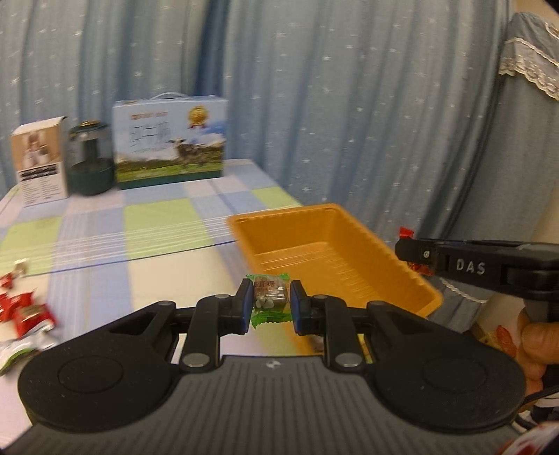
Can you tell how far the plaid table at (157, 224) is from the camera, in meters? No need to be exact.
0.46

Which of the orange tray at (349, 224) and the blue curtain at (349, 88) is the camera farther from?
blue curtain

Does the green candy at (270, 298) appear closer to the camera than the milk box at (169, 140) in this picture?
Yes

What's the camera depth reading for the dark jar at (91, 165), in meters? No need to be exact.
0.49

Report the point-to-point distance between the milk box at (169, 140) and the blue curtain at (349, 88). In meters, please. No need to be exact.
0.61

Need to know if point (424, 189) is further from the camera than point (61, 245).
Yes

Find out if point (340, 323) is farther than 0.034 metres from the camera
Yes

